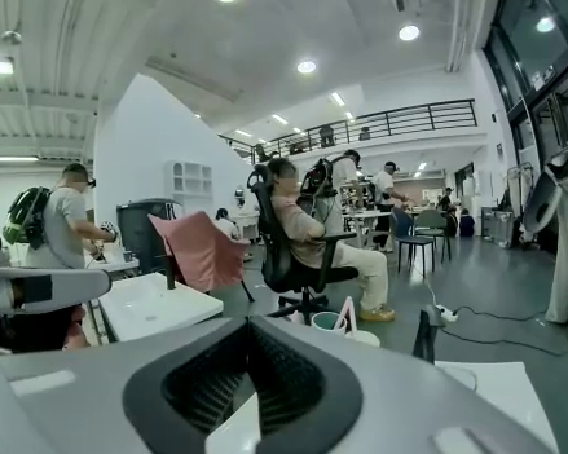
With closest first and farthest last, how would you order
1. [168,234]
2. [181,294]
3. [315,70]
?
[181,294] < [168,234] < [315,70]

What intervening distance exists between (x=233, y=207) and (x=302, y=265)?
12.281 ft

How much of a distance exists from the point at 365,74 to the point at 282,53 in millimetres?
2659

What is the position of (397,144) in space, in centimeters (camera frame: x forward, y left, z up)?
(501.8, -324.5, 225.4)

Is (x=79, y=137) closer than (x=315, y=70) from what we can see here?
Yes

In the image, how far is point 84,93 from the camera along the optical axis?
145.1 centimetres

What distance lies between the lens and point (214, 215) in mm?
4070

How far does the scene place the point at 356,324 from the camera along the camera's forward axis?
4.648 ft

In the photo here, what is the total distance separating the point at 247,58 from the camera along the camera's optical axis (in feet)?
15.853

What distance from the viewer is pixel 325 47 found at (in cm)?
442.5

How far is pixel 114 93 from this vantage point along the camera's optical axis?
4.820 feet

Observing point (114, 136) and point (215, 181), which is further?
point (215, 181)

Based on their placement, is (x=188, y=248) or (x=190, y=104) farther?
(x=190, y=104)

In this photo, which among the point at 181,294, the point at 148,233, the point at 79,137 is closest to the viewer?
the point at 181,294

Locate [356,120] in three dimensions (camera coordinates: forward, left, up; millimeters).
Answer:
(5887, -2450, 3398)

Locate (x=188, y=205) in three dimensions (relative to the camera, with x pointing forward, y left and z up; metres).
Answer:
(3.436, 1.816, 0.421)

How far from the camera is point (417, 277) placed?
2170 millimetres

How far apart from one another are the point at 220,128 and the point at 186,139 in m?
5.131

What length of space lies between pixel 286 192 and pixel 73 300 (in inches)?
49.71

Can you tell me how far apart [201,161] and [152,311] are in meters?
3.795

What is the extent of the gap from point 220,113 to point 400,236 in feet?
27.653

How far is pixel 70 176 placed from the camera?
0.813 meters

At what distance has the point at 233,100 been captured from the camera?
6866mm
